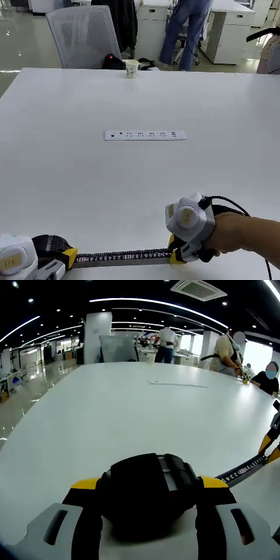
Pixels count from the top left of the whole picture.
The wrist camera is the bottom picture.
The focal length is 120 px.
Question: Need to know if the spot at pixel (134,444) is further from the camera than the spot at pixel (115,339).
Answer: no

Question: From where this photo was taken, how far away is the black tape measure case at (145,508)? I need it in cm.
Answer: 6.3

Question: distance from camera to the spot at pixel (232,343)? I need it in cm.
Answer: 98.2

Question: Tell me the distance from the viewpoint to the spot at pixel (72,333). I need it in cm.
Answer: 377.7

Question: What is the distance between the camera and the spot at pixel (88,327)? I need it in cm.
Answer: 318.2

